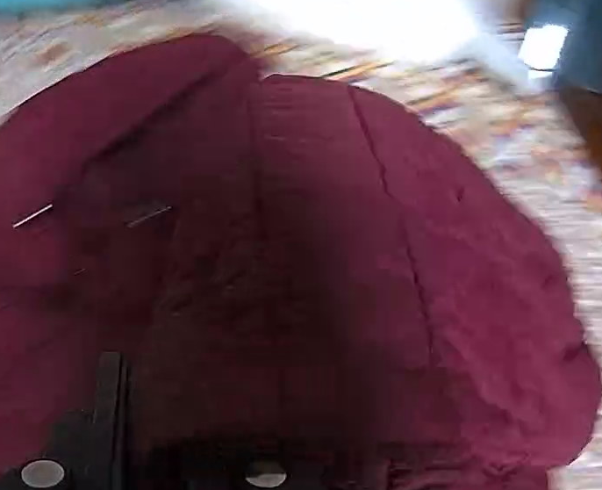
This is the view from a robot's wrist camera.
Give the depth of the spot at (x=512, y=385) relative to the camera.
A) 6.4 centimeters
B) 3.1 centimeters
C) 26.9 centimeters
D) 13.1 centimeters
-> D
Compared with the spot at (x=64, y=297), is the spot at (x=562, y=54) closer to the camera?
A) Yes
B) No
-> B
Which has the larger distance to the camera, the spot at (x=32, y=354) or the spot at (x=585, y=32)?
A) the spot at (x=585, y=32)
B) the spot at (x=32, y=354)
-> A
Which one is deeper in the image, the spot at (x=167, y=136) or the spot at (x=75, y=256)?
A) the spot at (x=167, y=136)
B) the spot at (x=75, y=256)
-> A
